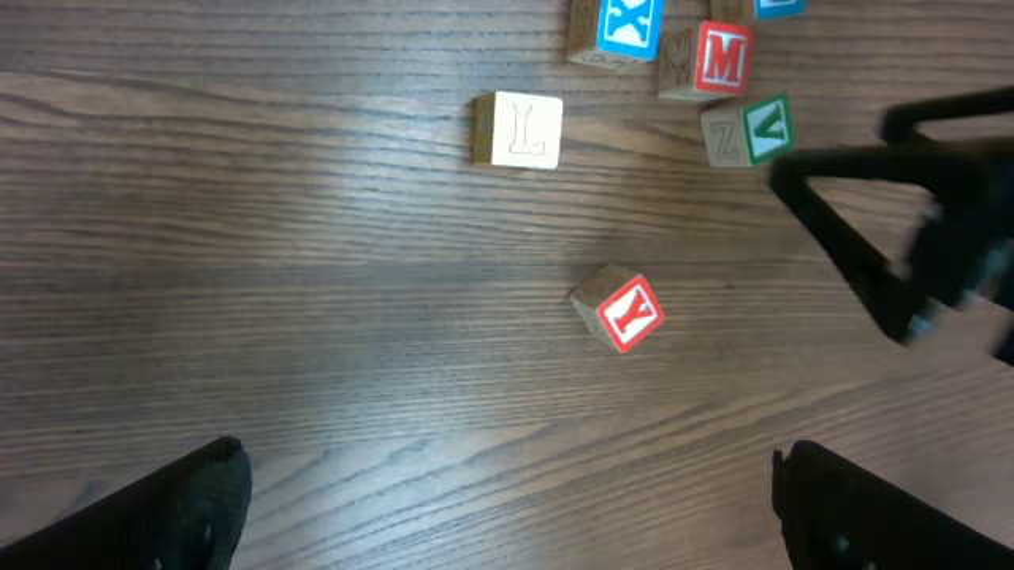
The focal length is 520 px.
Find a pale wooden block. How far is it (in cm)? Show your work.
Pixel: (613, 30)
Edge pixels: (569, 34), (658, 34)
Span in pixels = 658 − 569 = 89 px
True span ≈ 3.9 cm
Distance = focal length × true span / span in pixels = 520 × 3.9 / 89 = 22.8 cm
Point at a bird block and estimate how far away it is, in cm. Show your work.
Pixel: (613, 300)
Edge pixels: (593, 274), (643, 337)
Span in pixels = √((643 − 593)² + (337 − 274)²) = 80 px
True span ≈ 4.1 cm
Distance = focal length × true span / span in pixels = 520 × 4.1 / 80 = 26.6 cm
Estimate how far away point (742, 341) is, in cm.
32.2
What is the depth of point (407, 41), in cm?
21.9
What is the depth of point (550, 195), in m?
0.257
